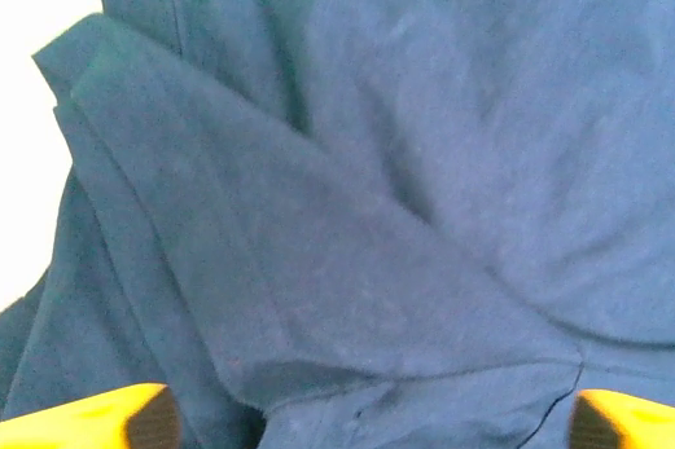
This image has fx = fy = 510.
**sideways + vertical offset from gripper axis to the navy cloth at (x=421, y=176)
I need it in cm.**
1.9cm right, then 0.1cm up

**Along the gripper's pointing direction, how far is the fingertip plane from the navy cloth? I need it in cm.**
12.2cm

